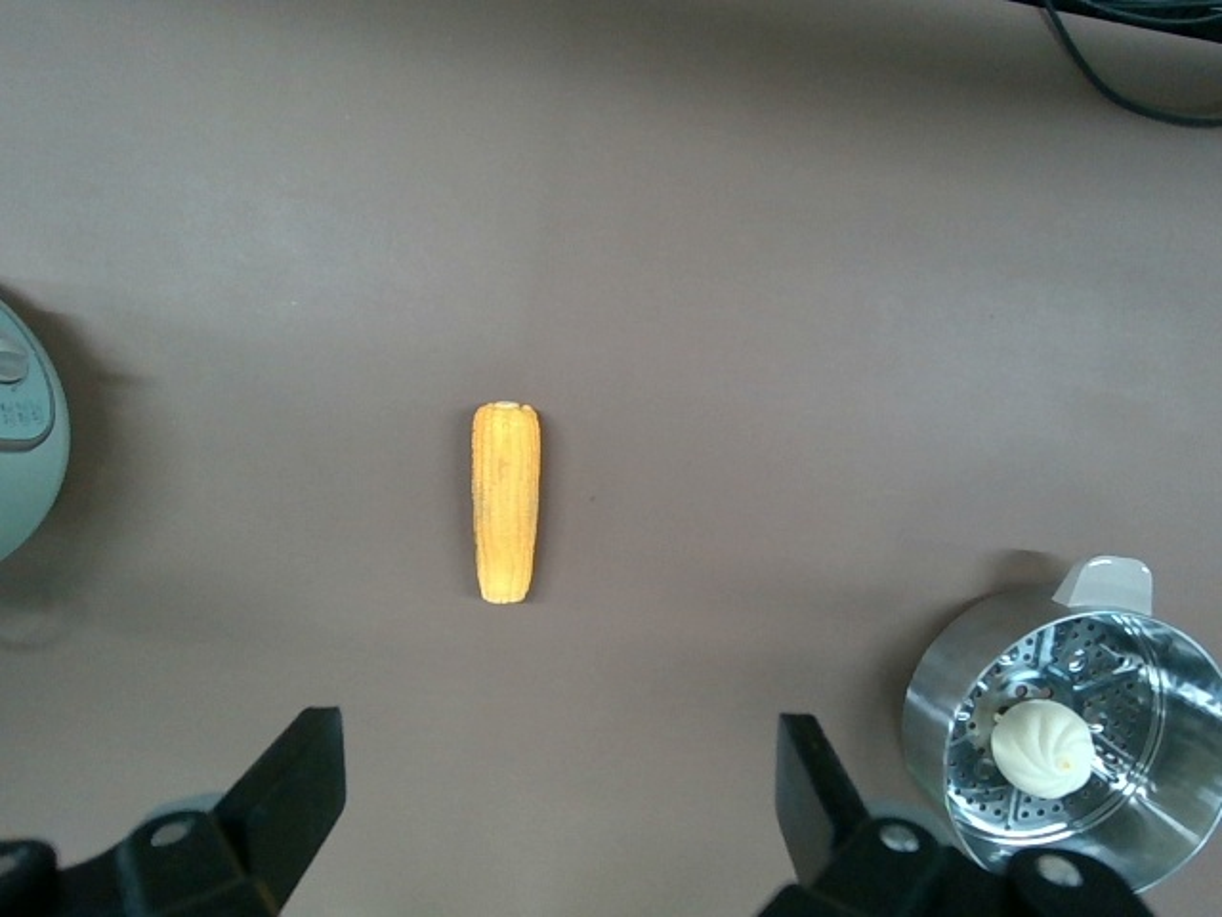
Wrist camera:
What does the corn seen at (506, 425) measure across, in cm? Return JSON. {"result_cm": 4.7}
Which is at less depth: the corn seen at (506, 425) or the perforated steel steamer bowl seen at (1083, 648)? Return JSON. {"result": "corn"}
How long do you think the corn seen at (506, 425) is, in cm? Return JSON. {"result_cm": 15.5}
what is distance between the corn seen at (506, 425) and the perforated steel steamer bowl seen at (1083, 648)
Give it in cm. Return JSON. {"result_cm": 52.7}
